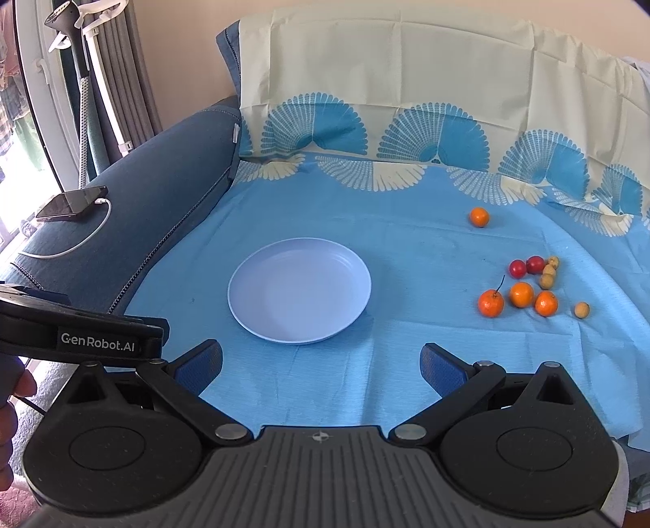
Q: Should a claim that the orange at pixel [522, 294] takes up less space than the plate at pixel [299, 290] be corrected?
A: no
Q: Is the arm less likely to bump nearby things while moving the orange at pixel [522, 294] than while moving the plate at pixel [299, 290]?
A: yes
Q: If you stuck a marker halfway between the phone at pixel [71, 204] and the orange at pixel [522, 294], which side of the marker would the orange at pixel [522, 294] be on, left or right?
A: right
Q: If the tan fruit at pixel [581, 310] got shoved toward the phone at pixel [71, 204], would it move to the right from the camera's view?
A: no
